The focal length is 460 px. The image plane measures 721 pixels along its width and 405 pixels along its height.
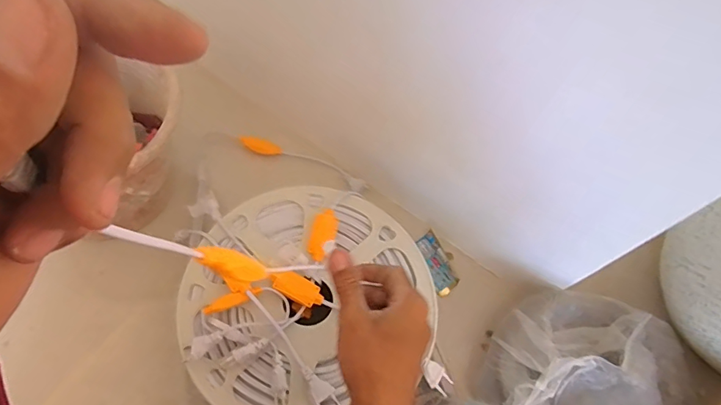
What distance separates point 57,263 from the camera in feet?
1.933

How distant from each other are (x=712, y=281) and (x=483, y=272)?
0.242 meters

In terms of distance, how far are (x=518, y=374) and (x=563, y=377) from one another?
0.160ft

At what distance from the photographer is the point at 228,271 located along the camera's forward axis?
0.852 ft

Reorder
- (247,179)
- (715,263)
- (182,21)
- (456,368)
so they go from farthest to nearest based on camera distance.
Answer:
(247,179), (456,368), (715,263), (182,21)

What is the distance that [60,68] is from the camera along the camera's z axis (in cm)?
9.9

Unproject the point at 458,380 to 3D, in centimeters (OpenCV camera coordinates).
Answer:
(12.8, 23.5, 61.5)

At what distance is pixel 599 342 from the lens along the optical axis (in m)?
0.592

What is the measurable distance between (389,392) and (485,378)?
0.280 meters

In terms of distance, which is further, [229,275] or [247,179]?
[247,179]

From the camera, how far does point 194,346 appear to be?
48.3 centimetres

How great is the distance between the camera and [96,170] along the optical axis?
0.118 m

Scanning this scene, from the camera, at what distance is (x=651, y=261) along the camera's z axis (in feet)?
2.216

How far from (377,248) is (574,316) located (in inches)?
10.47

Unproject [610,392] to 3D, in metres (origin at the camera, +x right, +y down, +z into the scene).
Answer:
(0.281, 0.215, 0.542)

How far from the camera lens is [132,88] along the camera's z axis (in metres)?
0.632

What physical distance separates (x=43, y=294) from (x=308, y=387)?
1.257 ft

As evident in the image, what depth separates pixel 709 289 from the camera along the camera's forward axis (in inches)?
21.36

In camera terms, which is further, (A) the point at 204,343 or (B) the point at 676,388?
(B) the point at 676,388

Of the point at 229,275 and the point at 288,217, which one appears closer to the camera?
the point at 229,275

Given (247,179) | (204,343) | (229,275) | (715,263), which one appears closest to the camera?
(229,275)

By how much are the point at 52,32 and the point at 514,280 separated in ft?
1.960

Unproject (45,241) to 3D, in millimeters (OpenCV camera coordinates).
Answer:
(-96, 12, 133)
